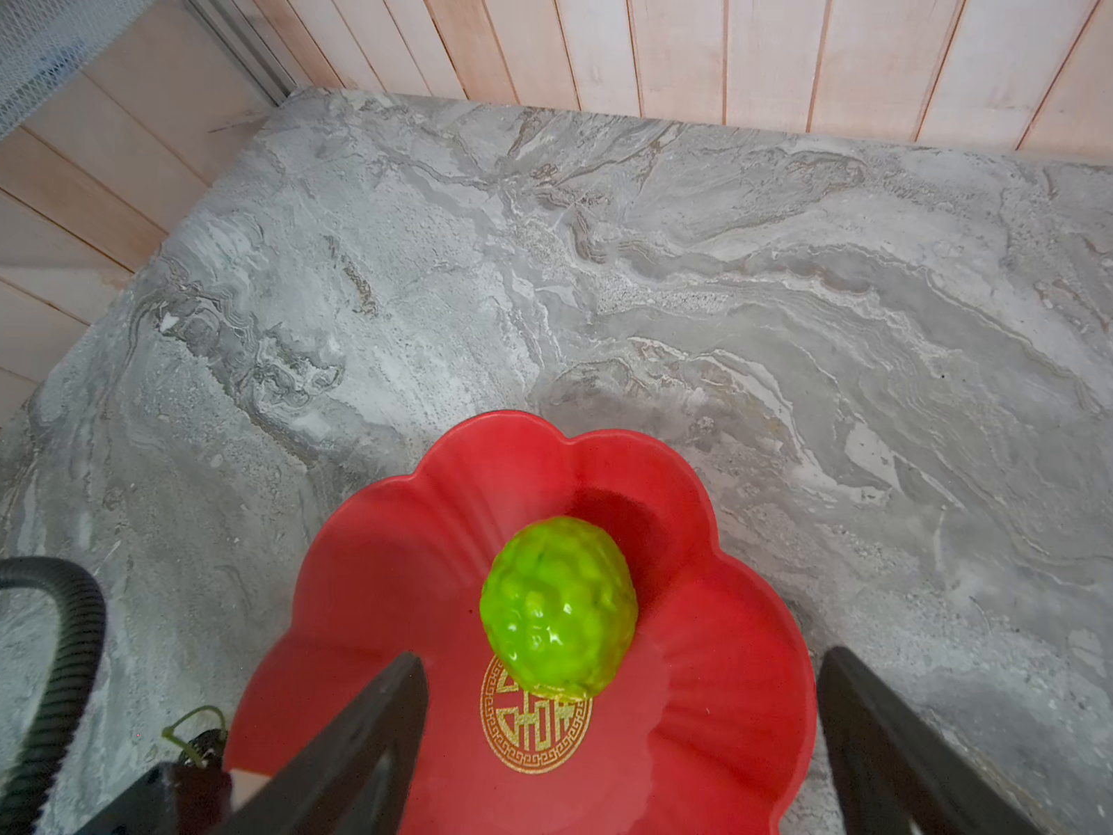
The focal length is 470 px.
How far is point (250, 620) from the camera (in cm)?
29.2
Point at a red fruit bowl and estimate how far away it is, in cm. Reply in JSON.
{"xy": [683, 752], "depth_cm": 20.6}
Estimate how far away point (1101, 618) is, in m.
0.201
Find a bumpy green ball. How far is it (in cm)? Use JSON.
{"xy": [558, 607], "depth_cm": 18.1}
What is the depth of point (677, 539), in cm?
22.2
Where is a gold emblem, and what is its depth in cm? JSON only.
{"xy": [535, 728], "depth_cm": 23.0}
